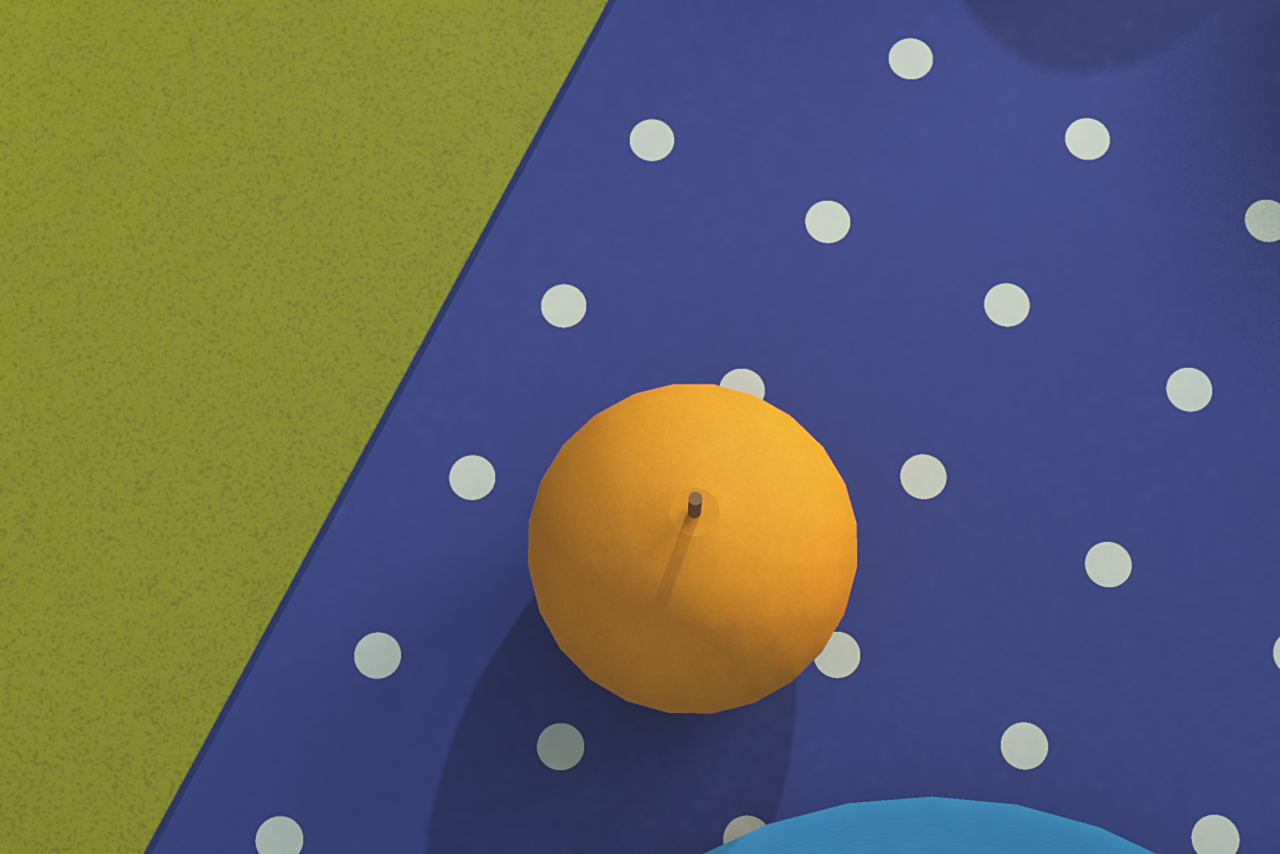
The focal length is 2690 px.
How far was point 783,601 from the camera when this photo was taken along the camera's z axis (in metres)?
0.50

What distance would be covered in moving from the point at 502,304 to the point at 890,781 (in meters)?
0.13

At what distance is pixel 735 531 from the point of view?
1.620 ft

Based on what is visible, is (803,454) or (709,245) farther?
(709,245)

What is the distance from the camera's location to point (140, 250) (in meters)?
1.49

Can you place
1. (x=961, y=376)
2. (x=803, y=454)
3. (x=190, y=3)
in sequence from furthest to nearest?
(x=190, y=3) > (x=961, y=376) > (x=803, y=454)

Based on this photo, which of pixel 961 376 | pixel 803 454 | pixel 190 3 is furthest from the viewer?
pixel 190 3

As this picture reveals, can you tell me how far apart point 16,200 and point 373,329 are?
0.701ft

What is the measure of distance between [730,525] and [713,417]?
2.3cm

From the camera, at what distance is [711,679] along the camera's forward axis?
1.644 ft

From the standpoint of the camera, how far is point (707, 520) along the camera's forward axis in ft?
1.62

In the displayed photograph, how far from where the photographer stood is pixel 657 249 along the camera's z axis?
22.45 inches

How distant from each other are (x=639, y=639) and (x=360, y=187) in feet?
3.36

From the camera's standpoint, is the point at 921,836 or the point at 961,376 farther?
the point at 961,376

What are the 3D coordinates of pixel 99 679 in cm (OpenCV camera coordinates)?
(-28.5, 13.3, 142.0)

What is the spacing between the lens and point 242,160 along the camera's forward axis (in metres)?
1.50

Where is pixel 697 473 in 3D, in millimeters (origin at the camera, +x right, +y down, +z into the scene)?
(11, 9, 497)

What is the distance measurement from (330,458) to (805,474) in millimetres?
969

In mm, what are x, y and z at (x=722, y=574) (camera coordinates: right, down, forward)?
(15, 27, 493)

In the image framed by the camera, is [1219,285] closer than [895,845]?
No

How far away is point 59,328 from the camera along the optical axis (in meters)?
1.47

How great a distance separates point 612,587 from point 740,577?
0.02m

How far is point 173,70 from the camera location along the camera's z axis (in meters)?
1.51
